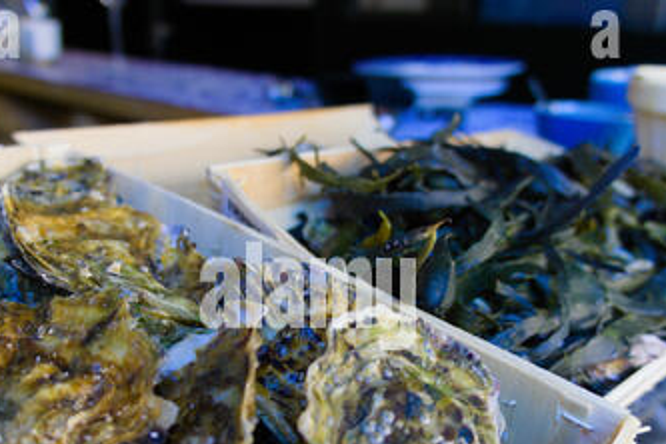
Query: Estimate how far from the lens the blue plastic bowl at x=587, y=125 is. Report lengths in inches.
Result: 45.0 in
